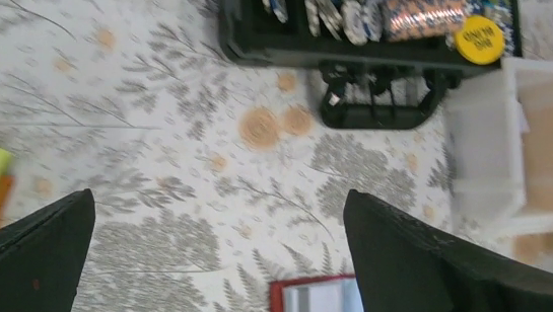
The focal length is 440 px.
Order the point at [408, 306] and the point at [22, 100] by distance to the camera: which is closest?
The point at [408, 306] is the nearer one.

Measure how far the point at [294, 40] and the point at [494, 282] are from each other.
0.313 meters or so.

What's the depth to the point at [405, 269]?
Looks like 0.105 meters.

